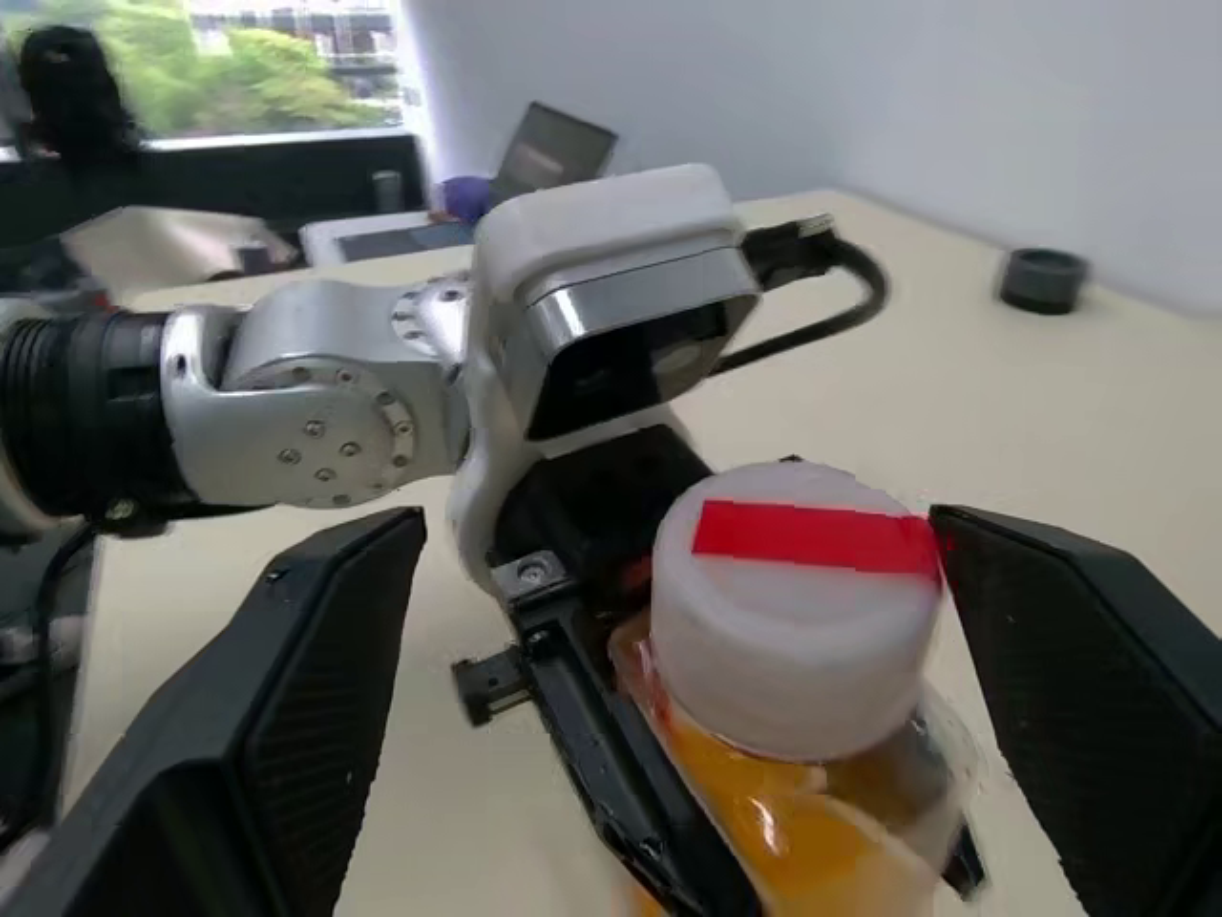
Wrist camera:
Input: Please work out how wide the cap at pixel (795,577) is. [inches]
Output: About 1.4 inches.
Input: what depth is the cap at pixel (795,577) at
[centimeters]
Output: Somewhere near 9.8 centimeters.
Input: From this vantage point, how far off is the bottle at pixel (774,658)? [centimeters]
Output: It's 9.2 centimeters away.
